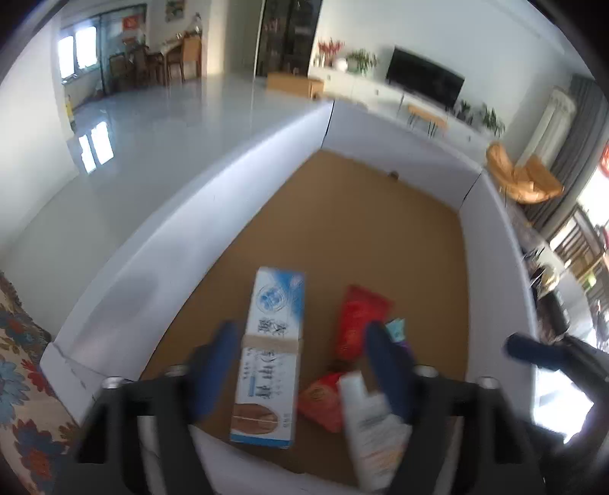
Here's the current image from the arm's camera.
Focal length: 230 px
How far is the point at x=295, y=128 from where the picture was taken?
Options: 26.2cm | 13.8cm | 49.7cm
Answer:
26.2cm
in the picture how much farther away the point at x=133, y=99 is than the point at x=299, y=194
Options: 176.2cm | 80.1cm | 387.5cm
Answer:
176.2cm
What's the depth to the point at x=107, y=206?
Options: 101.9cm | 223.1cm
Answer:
101.9cm
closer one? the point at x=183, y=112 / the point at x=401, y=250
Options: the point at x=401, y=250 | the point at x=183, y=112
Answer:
the point at x=401, y=250
